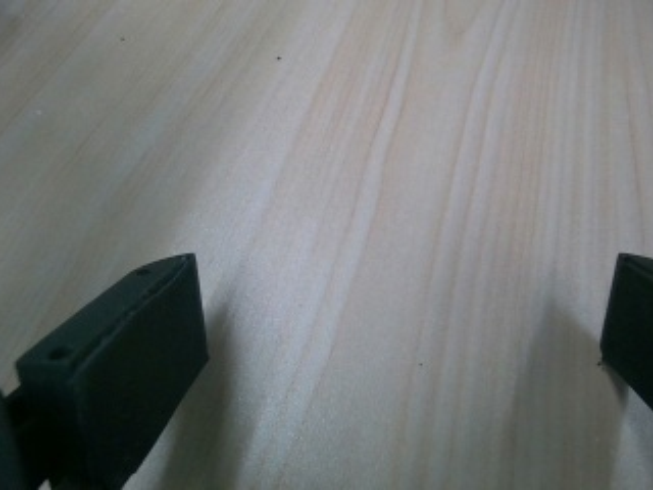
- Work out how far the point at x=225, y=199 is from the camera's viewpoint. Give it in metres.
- 0.119 m
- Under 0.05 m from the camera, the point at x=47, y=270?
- No
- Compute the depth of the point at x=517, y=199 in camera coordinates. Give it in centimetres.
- 11.4 cm
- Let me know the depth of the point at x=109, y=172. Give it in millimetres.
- 125 mm
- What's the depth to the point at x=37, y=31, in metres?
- 0.153 m
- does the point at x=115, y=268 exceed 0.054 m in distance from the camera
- Yes
